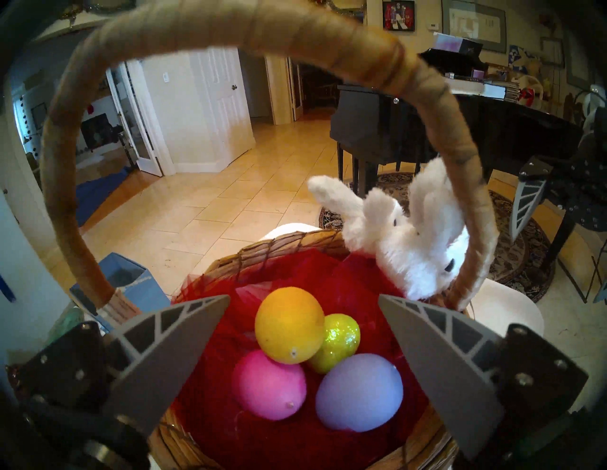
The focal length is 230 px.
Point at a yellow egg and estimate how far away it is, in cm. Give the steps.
Location: (289, 320)
Opposite edges: (289, 287), (289, 363)
Size in the image = 363 - 287 = 76 px
Actual size ≈ 3.9 cm
Depth = focal length * actual size / size in the image = 230 * 3.9 / 76 = 11.8 cm
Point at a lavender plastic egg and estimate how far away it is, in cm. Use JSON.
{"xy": [359, 395], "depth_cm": 9.5}
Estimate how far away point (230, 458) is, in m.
0.101
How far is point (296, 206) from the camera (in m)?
2.026
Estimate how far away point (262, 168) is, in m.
2.792
